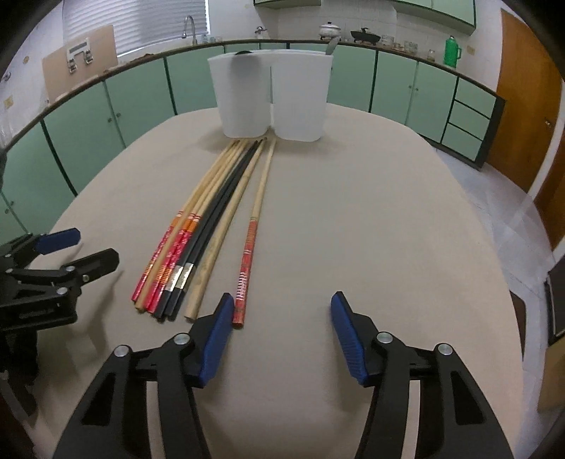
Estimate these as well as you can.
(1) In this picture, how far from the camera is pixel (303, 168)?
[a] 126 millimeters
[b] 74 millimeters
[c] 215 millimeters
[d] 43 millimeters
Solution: c
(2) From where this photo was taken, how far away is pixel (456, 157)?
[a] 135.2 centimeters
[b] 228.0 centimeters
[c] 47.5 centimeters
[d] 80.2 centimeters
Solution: a
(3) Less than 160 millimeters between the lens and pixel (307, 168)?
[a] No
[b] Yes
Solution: a
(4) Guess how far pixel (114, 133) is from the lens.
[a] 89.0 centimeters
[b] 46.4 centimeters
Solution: a
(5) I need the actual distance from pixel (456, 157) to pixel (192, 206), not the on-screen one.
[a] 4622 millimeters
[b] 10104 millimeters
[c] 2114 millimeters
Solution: c
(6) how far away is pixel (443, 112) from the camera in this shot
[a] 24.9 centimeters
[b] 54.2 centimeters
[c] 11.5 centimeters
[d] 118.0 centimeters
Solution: d
